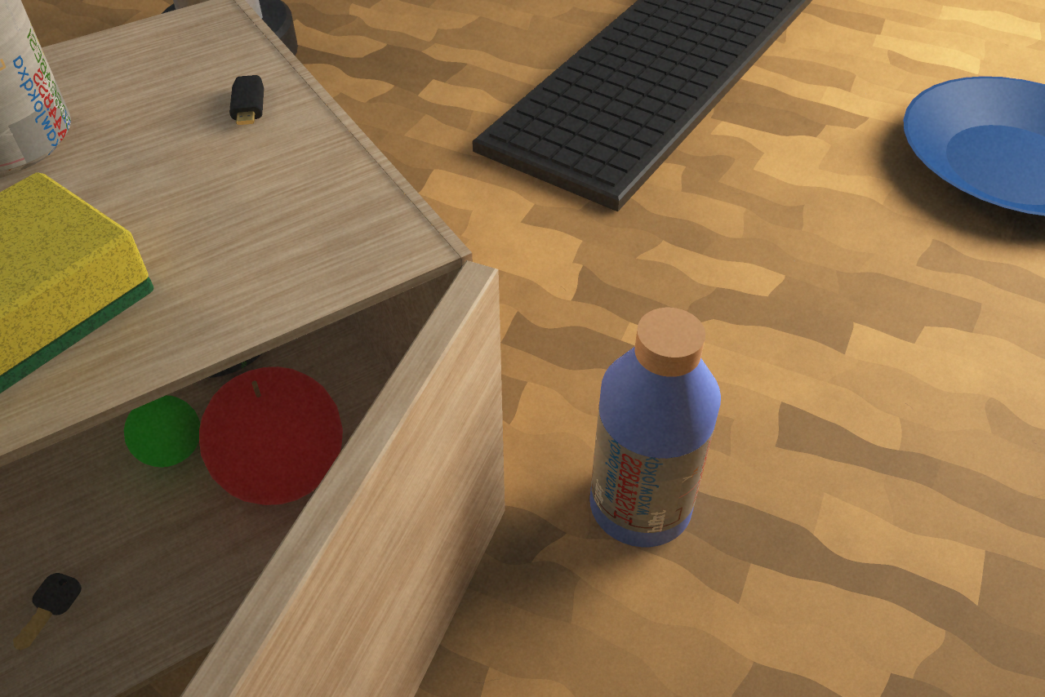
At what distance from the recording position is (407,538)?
0.358 metres

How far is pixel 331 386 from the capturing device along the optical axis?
1.834 ft

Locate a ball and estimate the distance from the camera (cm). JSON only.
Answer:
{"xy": [162, 432], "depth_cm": 49.4}

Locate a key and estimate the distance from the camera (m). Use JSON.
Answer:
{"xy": [48, 605], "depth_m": 0.461}

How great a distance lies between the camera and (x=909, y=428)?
544mm

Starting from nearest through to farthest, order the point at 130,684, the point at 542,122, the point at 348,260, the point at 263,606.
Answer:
1. the point at 263,606
2. the point at 348,260
3. the point at 130,684
4. the point at 542,122

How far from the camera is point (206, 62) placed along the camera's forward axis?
467 mm

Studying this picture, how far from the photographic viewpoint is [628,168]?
68.1 cm

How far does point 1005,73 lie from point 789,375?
422 mm

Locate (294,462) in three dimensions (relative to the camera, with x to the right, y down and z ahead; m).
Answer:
(-0.115, 0.057, 0.463)

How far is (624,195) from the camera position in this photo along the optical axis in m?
0.670

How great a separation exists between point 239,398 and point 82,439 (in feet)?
0.433

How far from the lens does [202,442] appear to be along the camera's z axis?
1.545ft

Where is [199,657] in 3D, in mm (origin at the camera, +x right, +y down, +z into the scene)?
(-158, 151, 452)

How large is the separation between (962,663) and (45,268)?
441 mm

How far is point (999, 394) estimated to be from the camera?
1.841 ft

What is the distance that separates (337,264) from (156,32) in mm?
214

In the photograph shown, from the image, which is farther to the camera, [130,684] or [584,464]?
[584,464]

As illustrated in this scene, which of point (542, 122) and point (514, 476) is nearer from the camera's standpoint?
point (514, 476)
